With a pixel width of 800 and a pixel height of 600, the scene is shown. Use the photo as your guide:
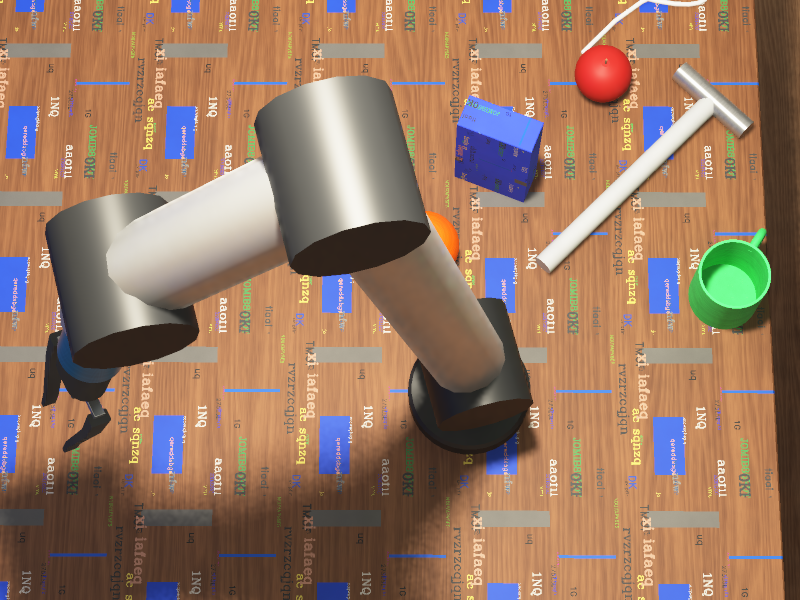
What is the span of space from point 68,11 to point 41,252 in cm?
31.3

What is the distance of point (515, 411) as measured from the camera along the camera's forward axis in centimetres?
208.9

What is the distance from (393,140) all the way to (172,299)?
0.823 feet

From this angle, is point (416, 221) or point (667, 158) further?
point (667, 158)

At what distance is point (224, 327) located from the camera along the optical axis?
2249 mm

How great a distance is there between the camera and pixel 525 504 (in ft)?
7.173

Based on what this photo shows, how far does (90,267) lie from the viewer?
5.095 ft

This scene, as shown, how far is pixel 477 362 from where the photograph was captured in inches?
75.84

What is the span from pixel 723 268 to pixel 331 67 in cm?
53.3

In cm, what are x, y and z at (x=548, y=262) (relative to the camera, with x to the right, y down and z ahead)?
(17.4, -4.4, 224.1)

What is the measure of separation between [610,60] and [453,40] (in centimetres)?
20.3

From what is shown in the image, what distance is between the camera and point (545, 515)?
2183 millimetres

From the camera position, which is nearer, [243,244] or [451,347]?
[243,244]

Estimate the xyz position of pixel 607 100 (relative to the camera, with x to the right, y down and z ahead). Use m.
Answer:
(0.249, -0.239, 2.293)

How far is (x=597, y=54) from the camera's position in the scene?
2.276 metres

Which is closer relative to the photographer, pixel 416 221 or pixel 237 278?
pixel 416 221

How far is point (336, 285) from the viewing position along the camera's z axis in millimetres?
2262
